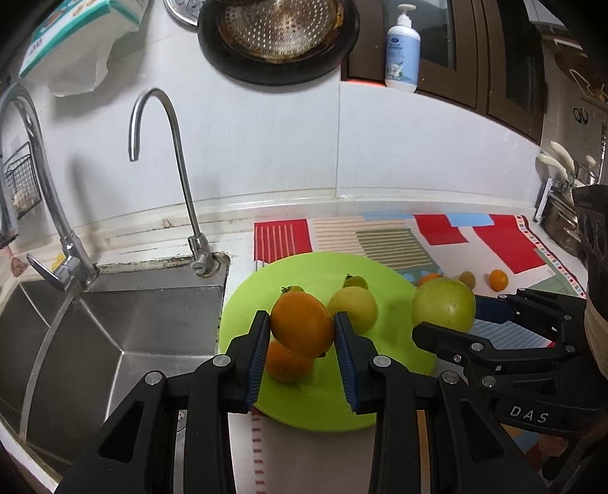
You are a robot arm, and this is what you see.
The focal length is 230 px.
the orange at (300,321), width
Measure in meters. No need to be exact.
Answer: Roughly 0.04 meters.
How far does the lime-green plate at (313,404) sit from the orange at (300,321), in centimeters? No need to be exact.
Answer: Roughly 10 centimeters.
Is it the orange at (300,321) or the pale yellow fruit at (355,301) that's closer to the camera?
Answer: The orange.
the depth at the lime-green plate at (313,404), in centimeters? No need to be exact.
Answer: Roughly 16 centimeters.
